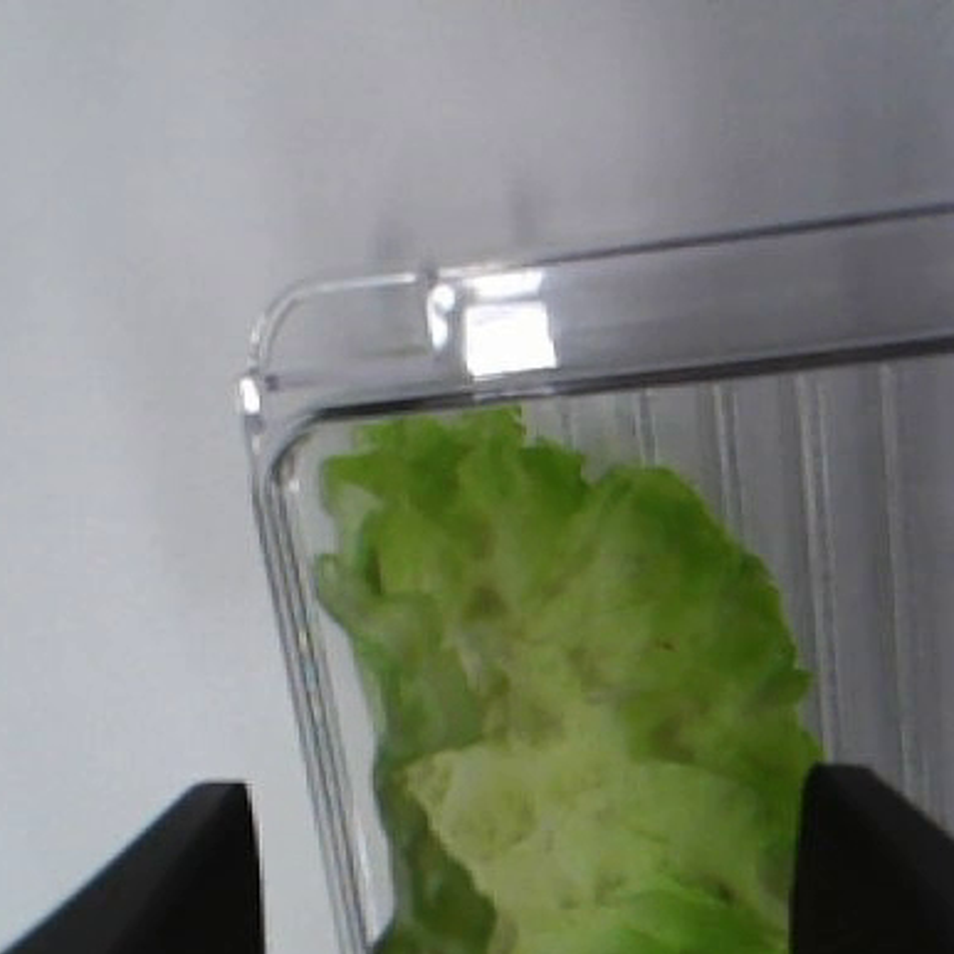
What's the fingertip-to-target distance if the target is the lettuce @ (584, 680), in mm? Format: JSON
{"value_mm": 46}
